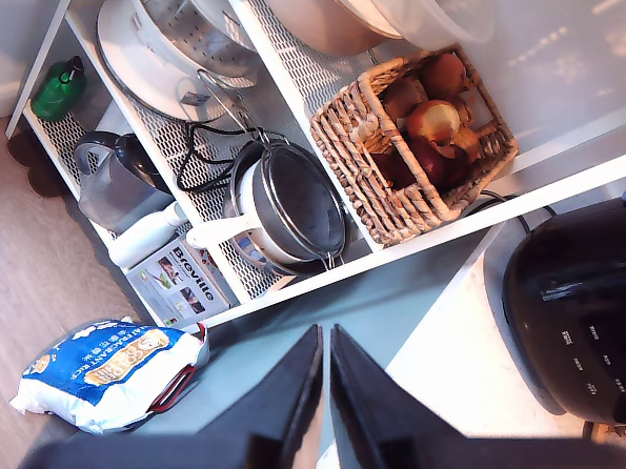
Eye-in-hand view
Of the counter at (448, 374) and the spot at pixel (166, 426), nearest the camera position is the counter at (448, 374).
